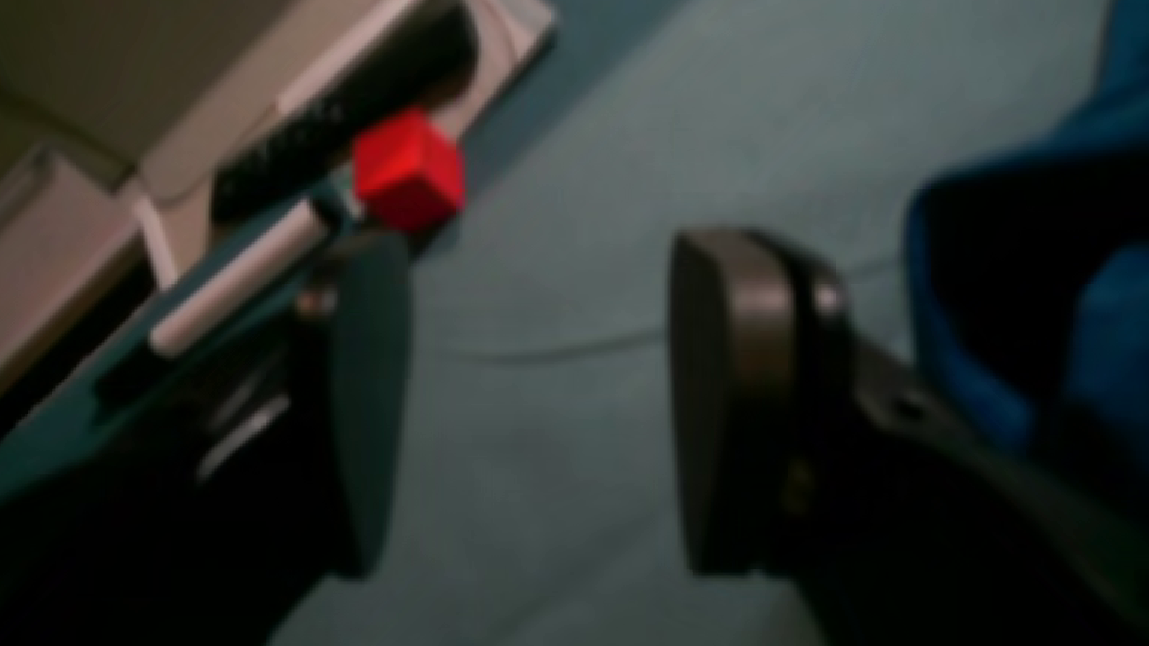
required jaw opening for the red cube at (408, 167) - 4.2 cm
